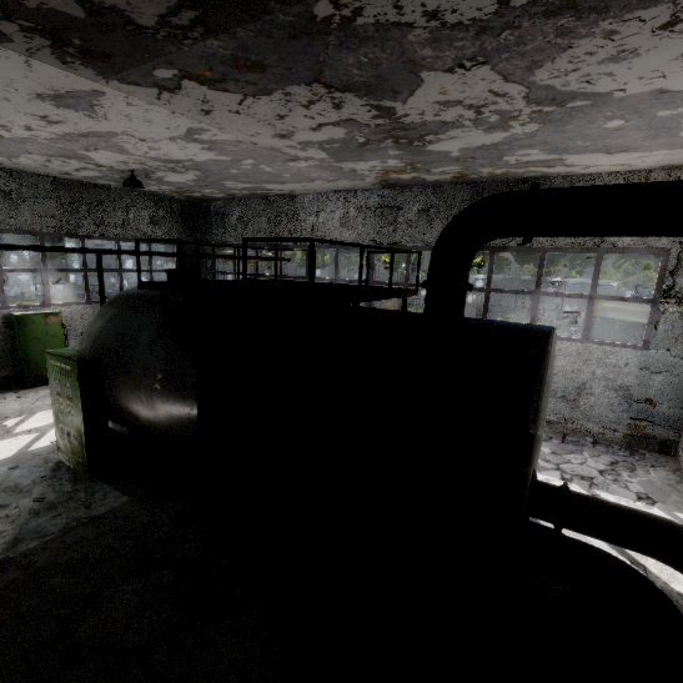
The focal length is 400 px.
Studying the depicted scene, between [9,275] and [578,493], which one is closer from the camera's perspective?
[578,493]

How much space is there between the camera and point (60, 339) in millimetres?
13547

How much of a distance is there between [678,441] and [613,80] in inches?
355

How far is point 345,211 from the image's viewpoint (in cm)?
1421

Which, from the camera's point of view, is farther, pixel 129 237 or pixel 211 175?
pixel 129 237

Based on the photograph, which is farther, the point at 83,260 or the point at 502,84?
the point at 83,260

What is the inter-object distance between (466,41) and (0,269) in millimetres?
14392

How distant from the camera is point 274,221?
627 inches

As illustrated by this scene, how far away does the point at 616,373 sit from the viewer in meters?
10.7

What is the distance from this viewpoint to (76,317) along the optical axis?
14.4 meters

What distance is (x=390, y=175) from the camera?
1145cm

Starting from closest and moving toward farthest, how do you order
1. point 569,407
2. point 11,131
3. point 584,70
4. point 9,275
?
point 584,70
point 11,131
point 569,407
point 9,275

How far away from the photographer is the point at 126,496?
733 centimetres

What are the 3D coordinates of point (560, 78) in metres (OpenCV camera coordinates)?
(2.84, -3.43, 5.43)

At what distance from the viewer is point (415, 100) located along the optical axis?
20.6 feet

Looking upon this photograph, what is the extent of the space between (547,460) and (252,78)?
989 cm

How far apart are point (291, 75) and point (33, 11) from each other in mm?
2890

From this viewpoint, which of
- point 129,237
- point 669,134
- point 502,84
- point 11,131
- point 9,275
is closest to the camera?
point 502,84

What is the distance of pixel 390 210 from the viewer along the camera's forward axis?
13.3m

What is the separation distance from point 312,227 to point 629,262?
120ft

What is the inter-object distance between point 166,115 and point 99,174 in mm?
7179

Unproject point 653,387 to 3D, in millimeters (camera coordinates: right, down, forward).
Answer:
(7869, 1184, 10318)

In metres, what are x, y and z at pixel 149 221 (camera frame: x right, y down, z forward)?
(-7.90, -4.89, 16.29)
